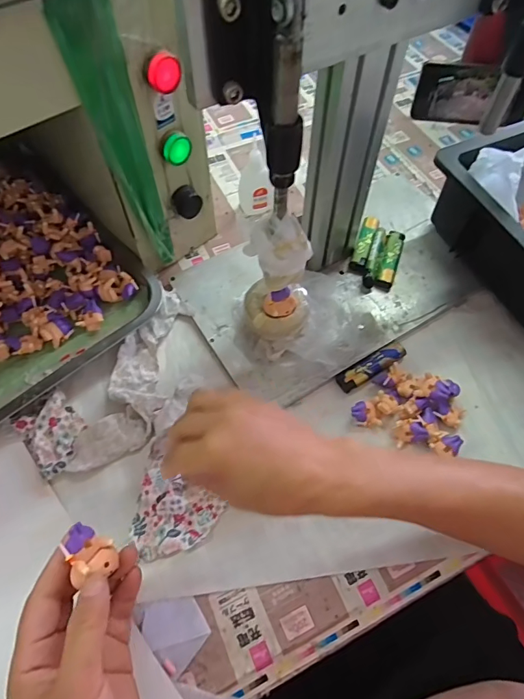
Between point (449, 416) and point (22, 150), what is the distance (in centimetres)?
61.7

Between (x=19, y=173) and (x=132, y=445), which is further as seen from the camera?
(x=19, y=173)

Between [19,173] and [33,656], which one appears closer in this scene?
[33,656]

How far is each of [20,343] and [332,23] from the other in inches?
14.89

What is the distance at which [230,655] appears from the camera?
326mm

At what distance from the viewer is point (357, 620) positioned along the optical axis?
13.45 inches

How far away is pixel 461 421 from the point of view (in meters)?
0.413

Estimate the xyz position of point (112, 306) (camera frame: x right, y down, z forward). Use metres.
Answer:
(-0.160, -0.046, 0.456)

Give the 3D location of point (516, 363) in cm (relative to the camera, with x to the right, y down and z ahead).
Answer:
(26.4, 1.5, 43.9)

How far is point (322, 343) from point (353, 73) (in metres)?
0.236

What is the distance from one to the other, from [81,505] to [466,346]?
0.410 metres

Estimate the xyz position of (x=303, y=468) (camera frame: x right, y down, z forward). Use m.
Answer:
(0.027, 0.076, 0.274)

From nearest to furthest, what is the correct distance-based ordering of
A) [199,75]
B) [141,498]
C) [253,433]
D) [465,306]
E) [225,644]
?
[199,75], [253,433], [225,644], [141,498], [465,306]

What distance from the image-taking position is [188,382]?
1.368 feet

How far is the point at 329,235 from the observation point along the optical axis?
1.486 feet

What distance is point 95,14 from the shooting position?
0.917 feet

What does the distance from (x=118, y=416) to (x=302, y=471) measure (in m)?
0.207

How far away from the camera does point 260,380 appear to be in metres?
0.421

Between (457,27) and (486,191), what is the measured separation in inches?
22.23

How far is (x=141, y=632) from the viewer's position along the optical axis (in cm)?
32.8

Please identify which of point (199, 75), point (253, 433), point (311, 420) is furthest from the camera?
point (311, 420)

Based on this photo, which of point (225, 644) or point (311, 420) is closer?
point (225, 644)

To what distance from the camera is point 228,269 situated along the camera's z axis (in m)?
0.487
